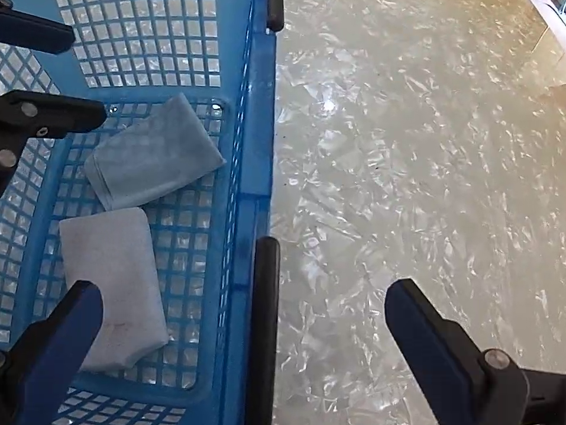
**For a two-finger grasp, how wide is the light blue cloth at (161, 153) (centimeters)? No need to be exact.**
roughly 9 centimeters

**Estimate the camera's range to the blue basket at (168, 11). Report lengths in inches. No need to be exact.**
roughly 8 inches

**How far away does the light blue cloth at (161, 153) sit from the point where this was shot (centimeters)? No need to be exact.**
roughly 24 centimeters

